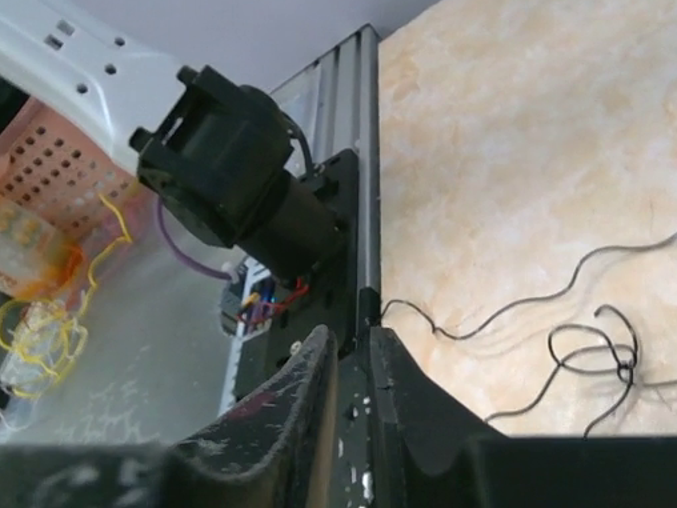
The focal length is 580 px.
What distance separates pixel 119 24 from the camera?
0.641m

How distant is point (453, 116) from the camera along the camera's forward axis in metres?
0.427

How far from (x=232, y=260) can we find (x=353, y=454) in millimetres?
255

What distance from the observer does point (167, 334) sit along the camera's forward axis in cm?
52.0

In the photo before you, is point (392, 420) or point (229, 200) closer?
point (392, 420)

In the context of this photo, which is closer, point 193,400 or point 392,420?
point 392,420

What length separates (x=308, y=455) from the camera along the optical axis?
8.1cm

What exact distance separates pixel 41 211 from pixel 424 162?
0.588 meters

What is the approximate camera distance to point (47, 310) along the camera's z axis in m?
0.741

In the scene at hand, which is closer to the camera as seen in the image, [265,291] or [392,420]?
[392,420]

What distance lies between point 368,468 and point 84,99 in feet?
0.821

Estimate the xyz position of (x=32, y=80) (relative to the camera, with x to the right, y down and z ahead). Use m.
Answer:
(-0.166, -0.094, 0.322)

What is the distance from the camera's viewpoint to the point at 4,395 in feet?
2.201

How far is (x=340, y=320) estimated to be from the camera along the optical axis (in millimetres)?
365

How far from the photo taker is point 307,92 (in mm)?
624

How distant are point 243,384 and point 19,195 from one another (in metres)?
0.531

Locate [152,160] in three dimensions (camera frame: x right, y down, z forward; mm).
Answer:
(-102, -51, 325)
